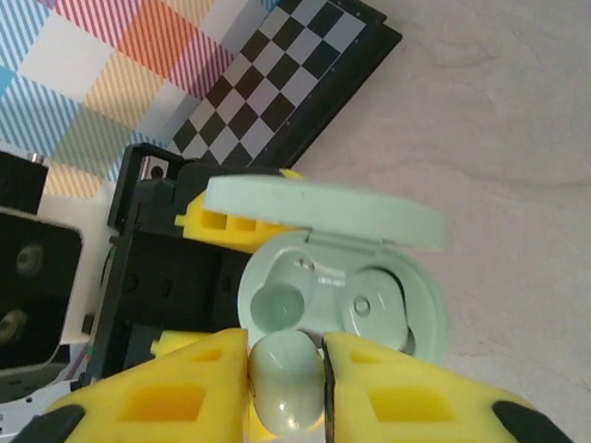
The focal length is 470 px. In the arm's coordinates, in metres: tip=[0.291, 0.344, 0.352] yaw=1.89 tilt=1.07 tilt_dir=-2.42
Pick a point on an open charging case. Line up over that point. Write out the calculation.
Open charging case: pixel (348, 302)
Spot straight below the gripper: (287, 355)
Offset right in the picture ≈ 0.002 m
Offset up in the picture ≈ 0.014 m
Picture right, in the arm's axes = (cos(yaw), sin(yaw)) = (cos(1.89), sin(1.89)) = (-0.314, 0.949)
Picture up, in the arm's axes = (-sin(yaw), cos(yaw)) = (-0.949, -0.314)
Move = offset right × picture right + offset up × picture up = 0.002 × (-0.314, 0.949) + 0.014 × (-0.949, -0.314) = (-0.014, -0.002) m
Target = tip + move = (0.291, 0.344) + (-0.014, -0.002) = (0.277, 0.342) m
Length of the move = √((-0.014)² + (-0.002)²) = 0.014 m
Lined up before moving (within 0.02 m)? 0.014 < 0.02, so yes
